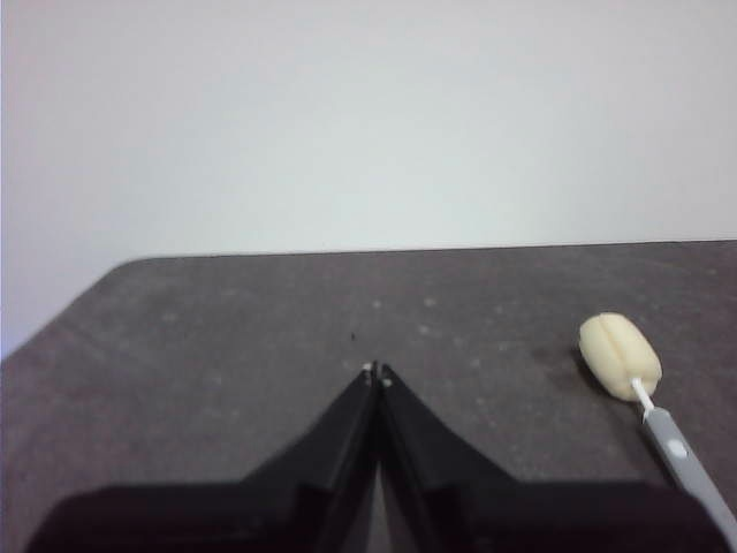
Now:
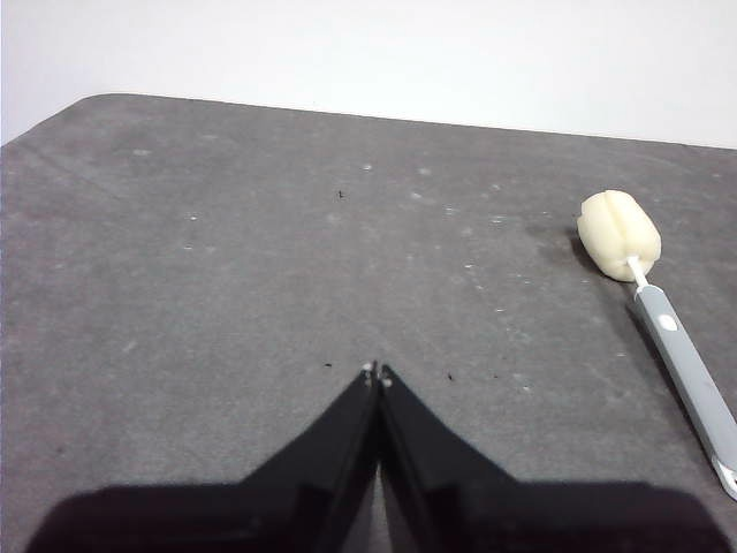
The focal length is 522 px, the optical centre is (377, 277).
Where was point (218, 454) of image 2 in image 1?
out of view
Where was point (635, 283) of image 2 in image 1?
[641, 406]
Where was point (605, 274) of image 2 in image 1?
[613, 396]
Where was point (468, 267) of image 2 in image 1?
[479, 403]
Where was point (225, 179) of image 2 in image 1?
[246, 335]
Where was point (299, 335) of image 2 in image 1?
hidden
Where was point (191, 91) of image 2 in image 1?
[212, 248]
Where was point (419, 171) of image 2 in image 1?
[426, 302]
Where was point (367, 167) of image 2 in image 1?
[377, 305]
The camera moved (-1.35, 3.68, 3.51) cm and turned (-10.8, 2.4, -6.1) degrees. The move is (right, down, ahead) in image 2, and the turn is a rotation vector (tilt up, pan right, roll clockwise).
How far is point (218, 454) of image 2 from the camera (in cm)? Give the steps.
Same point in image 1: out of view, so can't triangulate
Depth by eye ≈ 24.7 cm
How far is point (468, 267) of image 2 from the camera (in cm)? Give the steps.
Same point in image 1: (479, 403)
Lens distortion: small
Corrected for the turn = (479, 403) rotated by (10.8, -2.4, 6.1) degrees = (446, 310)
Parallax in y = 310 - 267 = 43 px
Pixels from centre = 310 - 277 = 33 px
Depth = (focal length * move down - pixels from centre * move ahead) / parallax = (522 * 3.68 - 33 * 3.51) / 43 = (1920.96 - 115.83) / 43 = 1805.13 / 43 = 42.0 cm
